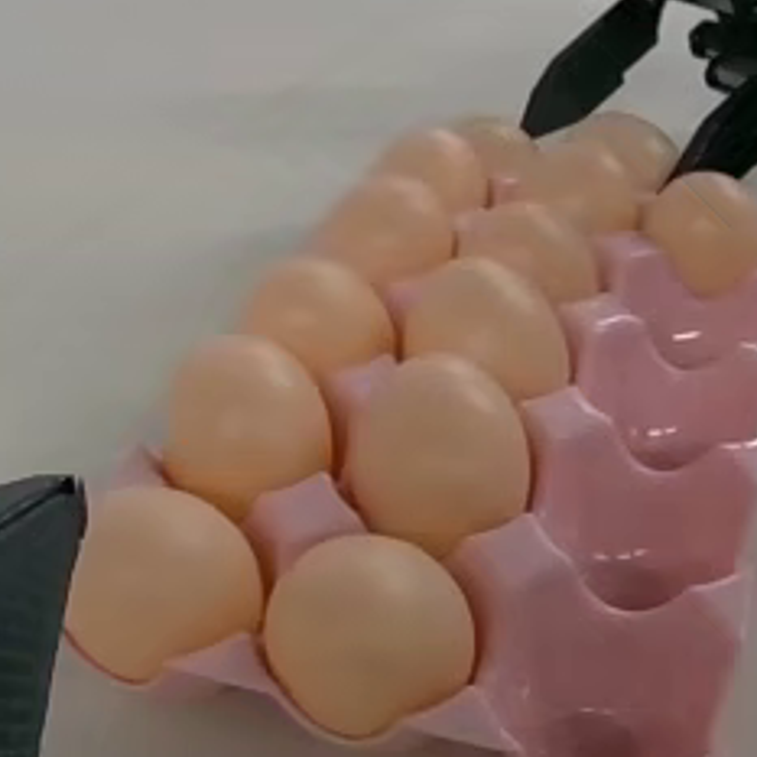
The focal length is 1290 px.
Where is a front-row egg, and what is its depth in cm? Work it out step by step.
Pixel: (440, 453)
Edge pixels: (351, 497), (515, 410)
Apparent span = √((515 − 351)² + (497 − 410)²) = 186 px
True span ≈ 3.8 cm
Distance from the camera = focal length × true span ÷ apparent span = 1290 × 3.8 ÷ 186 = 26.4 cm
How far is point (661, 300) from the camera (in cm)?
33.1
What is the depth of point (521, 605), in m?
0.243
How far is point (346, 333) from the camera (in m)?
0.302
